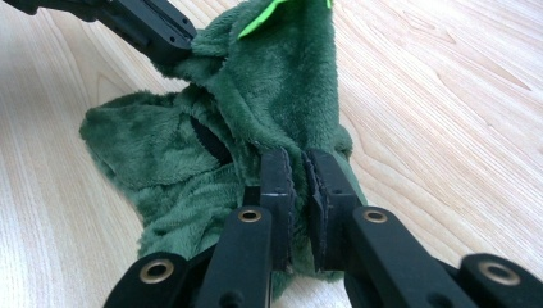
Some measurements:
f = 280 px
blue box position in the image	Not in view.
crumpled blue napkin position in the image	Can't see any crumpled blue napkin.
deeper of the plush fabric @ [269, 84] and the spot at pixel [19, 108]	The spot at pixel [19, 108].
